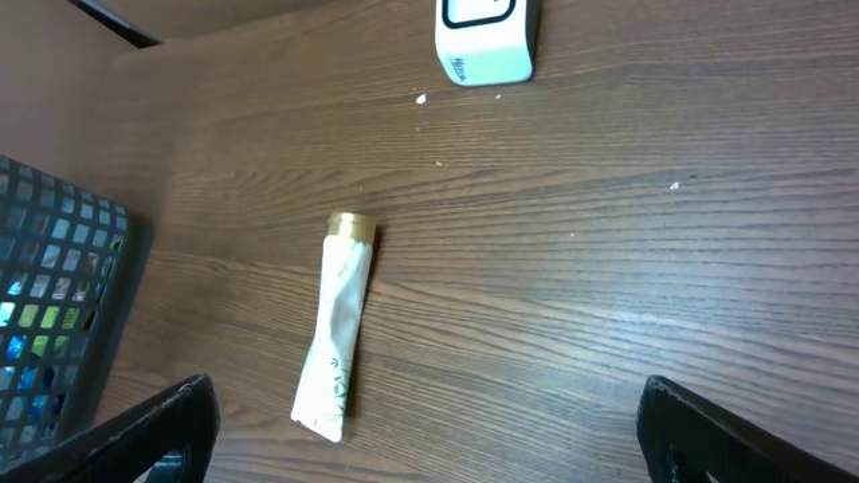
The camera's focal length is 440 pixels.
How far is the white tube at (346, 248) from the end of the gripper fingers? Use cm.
33.6
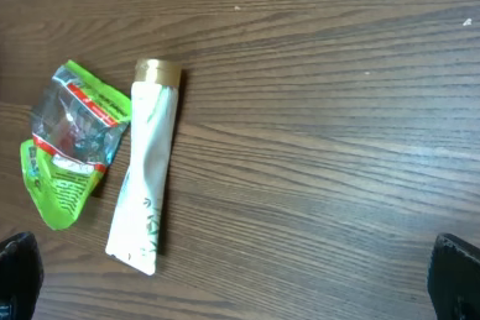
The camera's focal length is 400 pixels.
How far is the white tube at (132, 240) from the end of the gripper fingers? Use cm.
33.7
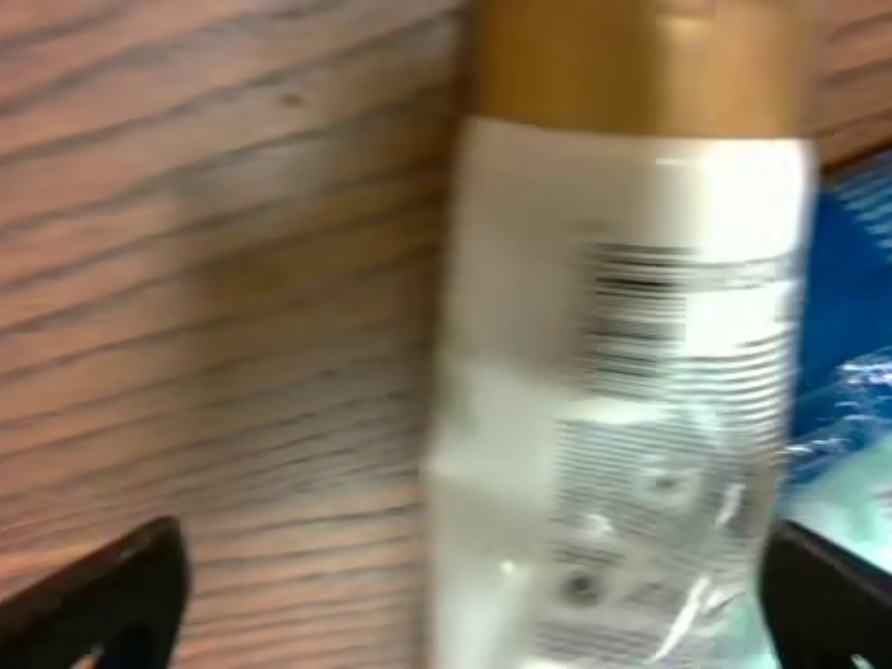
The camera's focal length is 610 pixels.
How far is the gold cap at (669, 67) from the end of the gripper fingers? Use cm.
8.0
